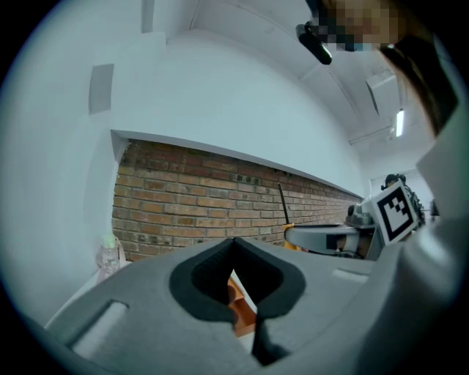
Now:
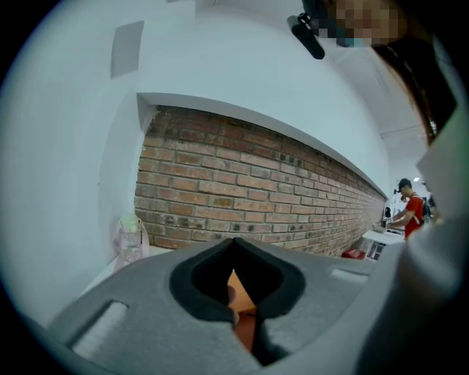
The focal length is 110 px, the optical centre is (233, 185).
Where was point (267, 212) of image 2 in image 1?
[228, 228]
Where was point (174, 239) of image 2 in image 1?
[146, 254]
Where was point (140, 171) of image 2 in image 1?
[115, 196]
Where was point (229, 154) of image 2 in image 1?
[190, 179]
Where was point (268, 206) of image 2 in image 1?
[228, 222]
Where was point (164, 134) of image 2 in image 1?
[135, 164]
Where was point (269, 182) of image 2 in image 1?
[227, 200]
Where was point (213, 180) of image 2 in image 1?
[176, 203]
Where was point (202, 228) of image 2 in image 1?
[169, 244]
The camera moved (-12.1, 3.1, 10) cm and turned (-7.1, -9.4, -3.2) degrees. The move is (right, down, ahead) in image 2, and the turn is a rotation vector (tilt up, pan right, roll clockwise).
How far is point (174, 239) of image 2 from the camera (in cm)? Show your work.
Same point in image 1: (146, 254)
Lens distortion: too large to triangulate
Depth by eye ~ 46.0 cm
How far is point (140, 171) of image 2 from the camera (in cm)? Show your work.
Same point in image 1: (115, 196)
Lens distortion: too large to triangulate
Depth by eye ~ 42.2 cm
